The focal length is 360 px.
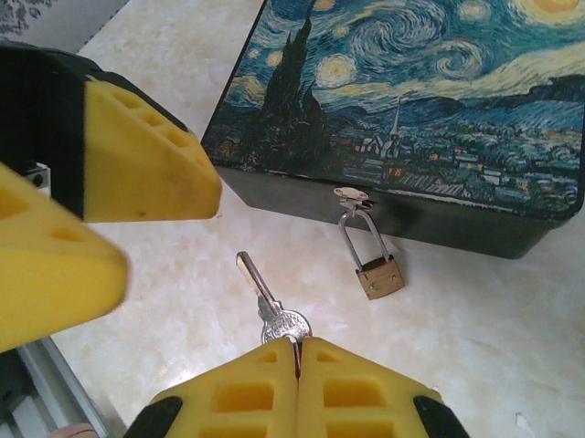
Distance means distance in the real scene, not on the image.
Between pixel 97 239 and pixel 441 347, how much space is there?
9.65 inches

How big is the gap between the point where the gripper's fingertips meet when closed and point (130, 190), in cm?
9.3

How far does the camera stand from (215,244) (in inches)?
13.21

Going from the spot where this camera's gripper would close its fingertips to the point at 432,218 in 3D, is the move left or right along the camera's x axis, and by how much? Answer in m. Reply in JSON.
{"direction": "right", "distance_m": 0.090}

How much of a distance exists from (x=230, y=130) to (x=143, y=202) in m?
0.14

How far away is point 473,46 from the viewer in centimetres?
23.6

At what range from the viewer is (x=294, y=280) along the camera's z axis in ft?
0.99

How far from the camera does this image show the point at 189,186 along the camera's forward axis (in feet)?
0.44

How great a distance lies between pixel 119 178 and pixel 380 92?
18.0 centimetres

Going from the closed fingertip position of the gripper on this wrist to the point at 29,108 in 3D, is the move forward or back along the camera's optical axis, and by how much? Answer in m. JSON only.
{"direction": "forward", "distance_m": 0.037}

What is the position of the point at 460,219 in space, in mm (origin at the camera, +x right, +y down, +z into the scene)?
(102, -2, 219)

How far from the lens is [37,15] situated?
0.52 metres

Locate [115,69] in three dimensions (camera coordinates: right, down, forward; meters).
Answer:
(-0.238, -0.206, 0.479)

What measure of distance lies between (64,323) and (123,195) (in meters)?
0.08

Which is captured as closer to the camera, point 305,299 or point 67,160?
point 67,160

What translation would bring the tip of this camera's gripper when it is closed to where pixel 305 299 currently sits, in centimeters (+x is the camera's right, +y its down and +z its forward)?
(1.0, 2.7, 20.0)

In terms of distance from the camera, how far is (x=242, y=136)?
0.26 metres

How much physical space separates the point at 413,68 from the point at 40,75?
0.21 metres

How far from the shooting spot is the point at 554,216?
185 millimetres

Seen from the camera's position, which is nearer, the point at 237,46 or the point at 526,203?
the point at 526,203

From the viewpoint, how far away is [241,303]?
0.31 metres

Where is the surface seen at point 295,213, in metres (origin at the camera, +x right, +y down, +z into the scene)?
(0.003, -0.009, 0.313)

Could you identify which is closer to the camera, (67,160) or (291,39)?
(67,160)

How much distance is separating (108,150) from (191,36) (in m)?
0.39

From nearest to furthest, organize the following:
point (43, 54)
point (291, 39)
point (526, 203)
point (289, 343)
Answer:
point (289, 343) < point (43, 54) < point (526, 203) < point (291, 39)

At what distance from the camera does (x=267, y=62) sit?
0.28 meters

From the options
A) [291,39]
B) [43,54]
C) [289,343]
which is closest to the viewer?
[289,343]
